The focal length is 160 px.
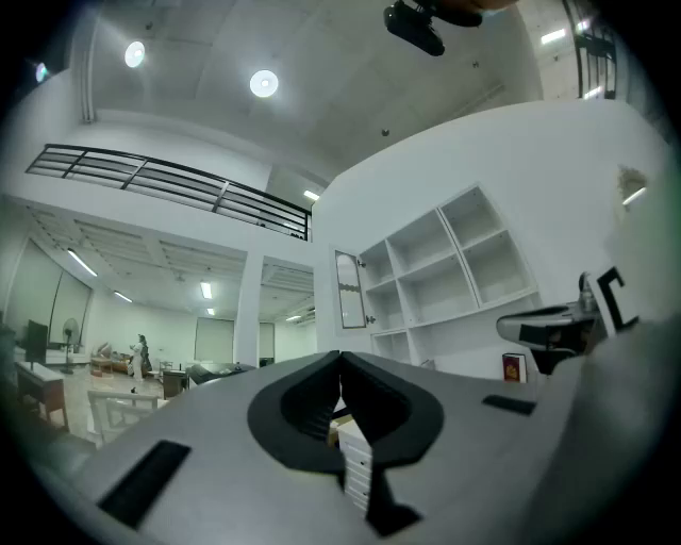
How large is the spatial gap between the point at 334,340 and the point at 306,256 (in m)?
1.356

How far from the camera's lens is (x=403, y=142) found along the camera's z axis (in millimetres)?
1515

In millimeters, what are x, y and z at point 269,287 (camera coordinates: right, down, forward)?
(-1614, 371, 3536)

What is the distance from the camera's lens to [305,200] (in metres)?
4.316

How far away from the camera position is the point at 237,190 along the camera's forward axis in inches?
91.91

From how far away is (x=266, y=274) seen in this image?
9.005 feet

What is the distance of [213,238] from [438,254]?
7.735 feet

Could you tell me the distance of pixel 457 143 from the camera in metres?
1.014

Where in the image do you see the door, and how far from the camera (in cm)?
(348, 286), 112.3 cm

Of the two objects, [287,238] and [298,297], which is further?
[298,297]

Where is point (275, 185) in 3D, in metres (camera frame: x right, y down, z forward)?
(-1.687, -2.263, 3.753)

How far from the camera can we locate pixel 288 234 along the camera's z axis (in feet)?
8.688

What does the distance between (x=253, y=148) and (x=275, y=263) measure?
2887mm

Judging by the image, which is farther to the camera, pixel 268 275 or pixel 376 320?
pixel 268 275

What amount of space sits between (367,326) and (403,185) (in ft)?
4.498

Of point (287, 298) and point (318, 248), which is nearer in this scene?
point (318, 248)

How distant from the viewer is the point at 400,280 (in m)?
1.046

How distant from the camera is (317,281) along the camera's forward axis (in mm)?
2335
